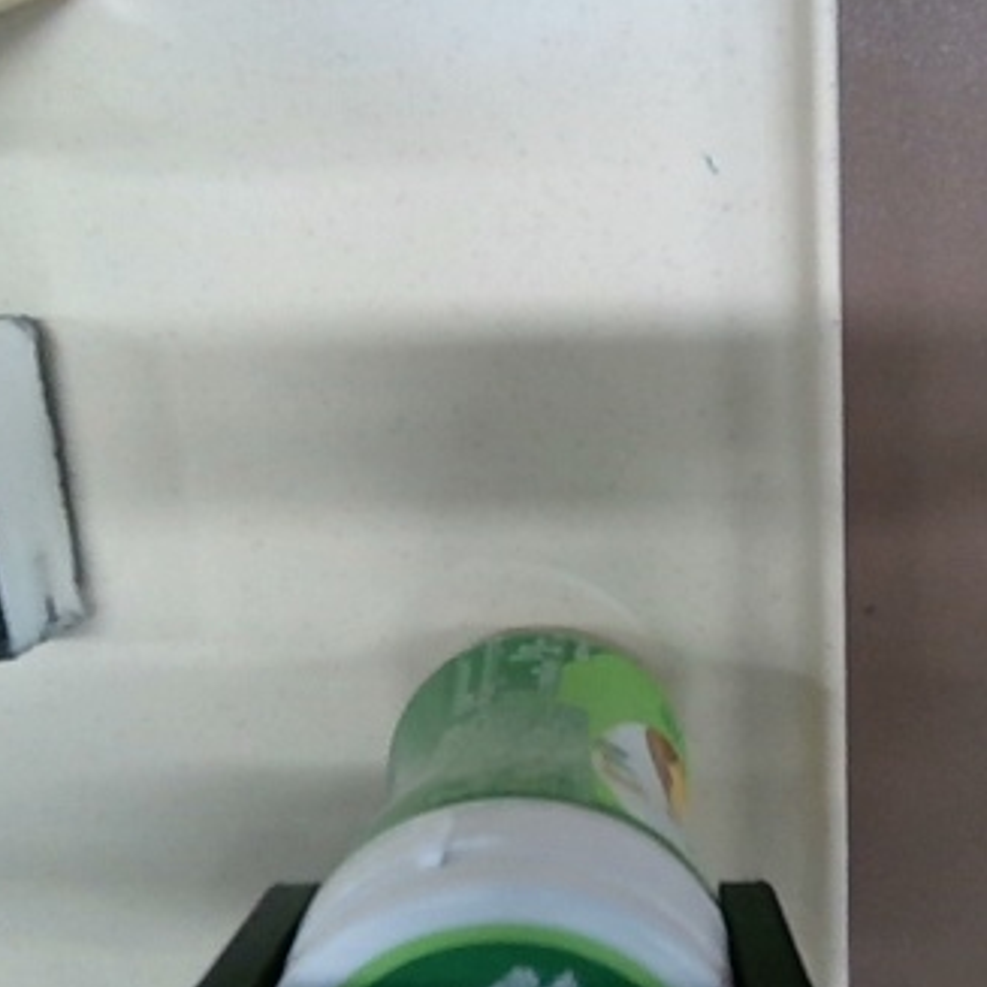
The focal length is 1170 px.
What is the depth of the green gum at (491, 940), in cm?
12.5
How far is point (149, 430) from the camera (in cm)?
20.1
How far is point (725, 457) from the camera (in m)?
0.191
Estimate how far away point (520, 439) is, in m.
0.195
